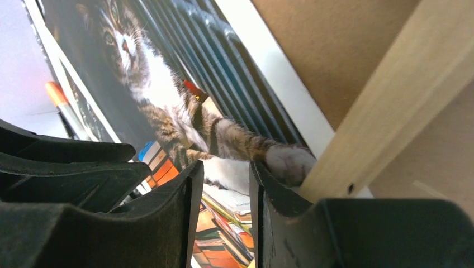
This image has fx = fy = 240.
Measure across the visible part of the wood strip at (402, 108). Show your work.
Actual size ≈ 2.3 cm
Edges: (366, 85), (426, 124)
Size in pixels = √((426 - 366)² + (124 - 85)²) = 72 px
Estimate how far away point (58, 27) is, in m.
0.288
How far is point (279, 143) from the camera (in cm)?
12.9
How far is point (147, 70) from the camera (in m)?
0.186
